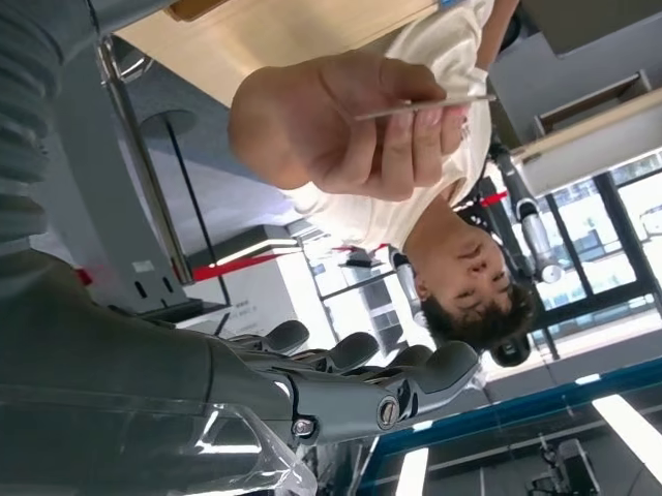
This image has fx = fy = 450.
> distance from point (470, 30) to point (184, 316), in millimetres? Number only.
1006
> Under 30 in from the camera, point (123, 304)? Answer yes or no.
no
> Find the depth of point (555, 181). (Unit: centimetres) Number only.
274.8
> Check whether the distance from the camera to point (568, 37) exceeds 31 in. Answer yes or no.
no
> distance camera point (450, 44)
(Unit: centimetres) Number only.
86.2
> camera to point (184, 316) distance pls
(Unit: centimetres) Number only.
126.3
